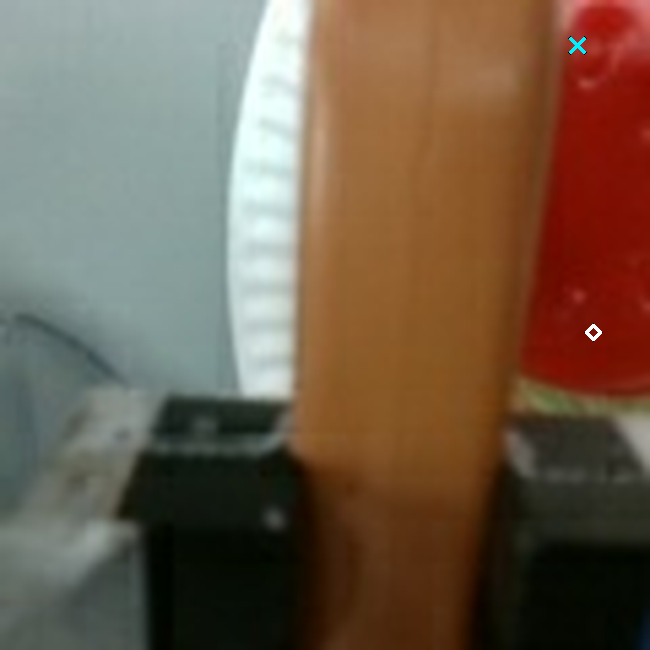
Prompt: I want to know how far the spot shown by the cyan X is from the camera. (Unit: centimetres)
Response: 12.0 centimetres

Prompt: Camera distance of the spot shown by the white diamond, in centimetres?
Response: 13.0 centimetres

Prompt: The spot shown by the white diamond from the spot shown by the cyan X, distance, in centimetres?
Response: 4.3 centimetres

